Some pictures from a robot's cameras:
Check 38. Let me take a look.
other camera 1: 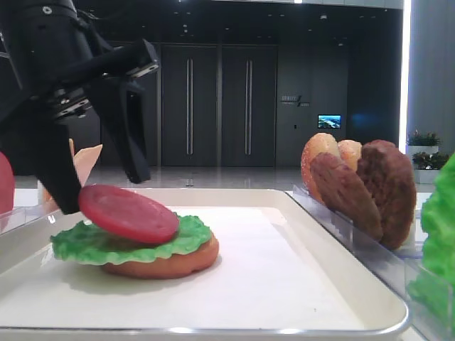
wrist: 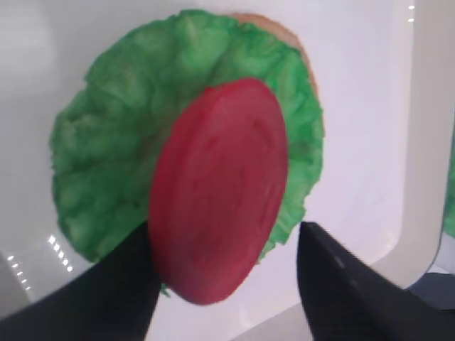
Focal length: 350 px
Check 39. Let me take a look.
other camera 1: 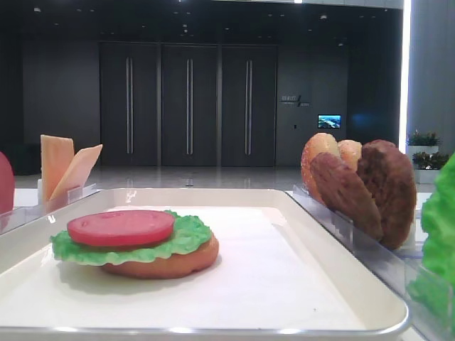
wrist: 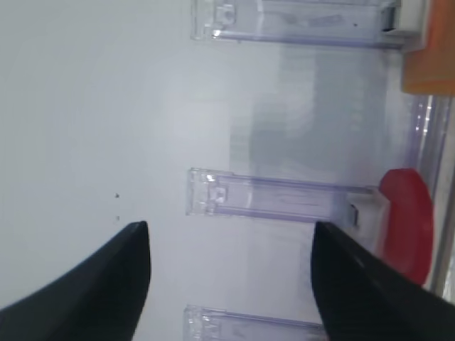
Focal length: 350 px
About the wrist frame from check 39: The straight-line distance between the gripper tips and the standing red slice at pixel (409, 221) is 5 in.
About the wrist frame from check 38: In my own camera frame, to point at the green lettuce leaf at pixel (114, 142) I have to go up.
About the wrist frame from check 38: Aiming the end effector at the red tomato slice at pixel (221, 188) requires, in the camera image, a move up.
